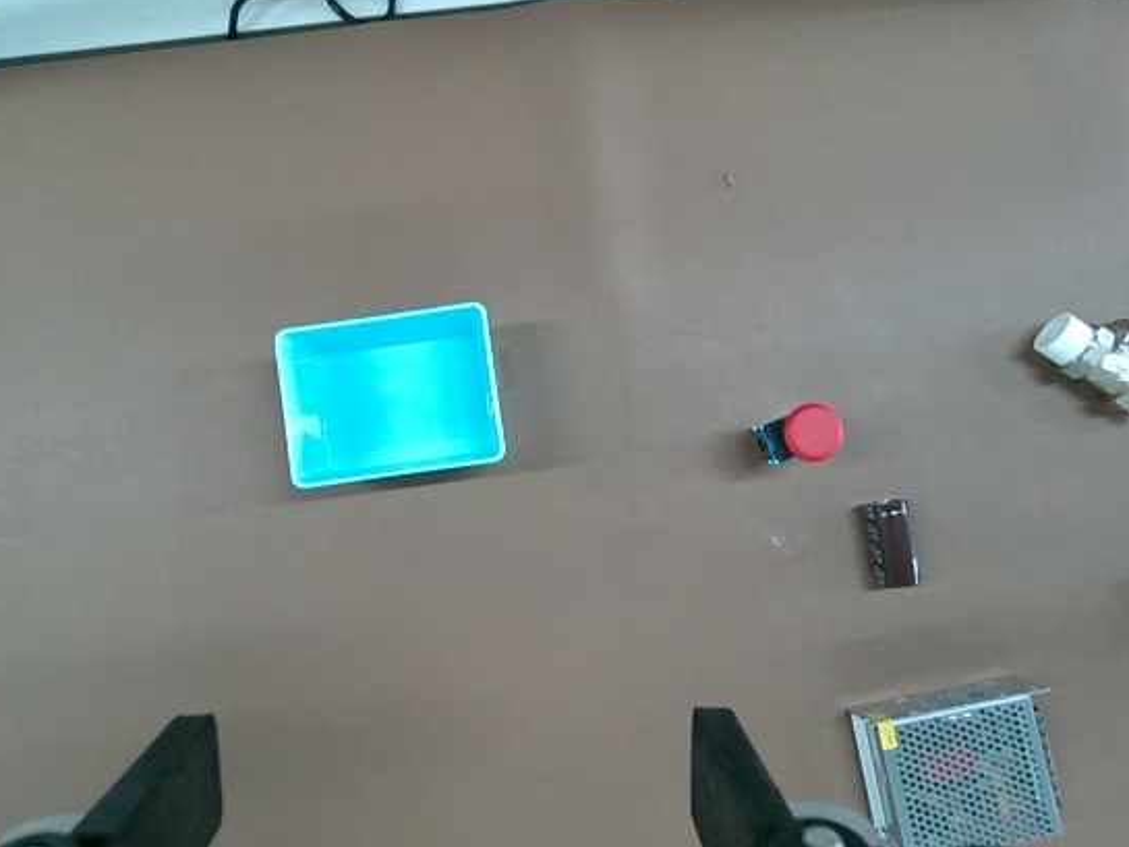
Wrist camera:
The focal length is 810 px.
Tell me how wide the red button at [815, 427] is. Reply in plain English.
My estimate is 3.9cm.
Range to the red button at [815, 427]? Reply in plain English.
52.3cm or so.
